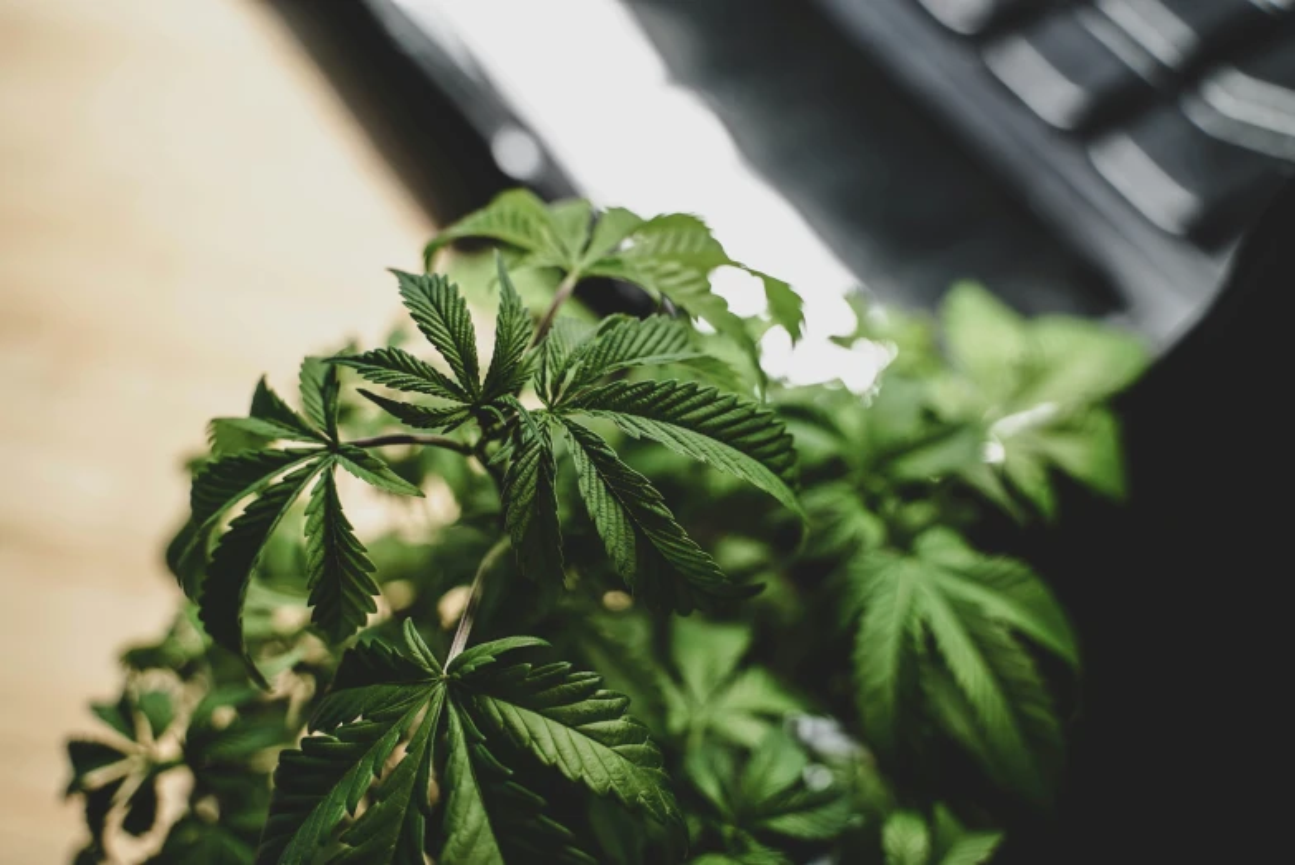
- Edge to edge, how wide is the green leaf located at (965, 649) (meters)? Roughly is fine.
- 0.04 meters
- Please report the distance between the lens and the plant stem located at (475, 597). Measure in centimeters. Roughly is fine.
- 13 centimeters
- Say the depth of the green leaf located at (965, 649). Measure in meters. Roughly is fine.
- 0.16 meters
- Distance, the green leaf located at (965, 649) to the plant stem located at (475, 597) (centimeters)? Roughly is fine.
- 7 centimeters
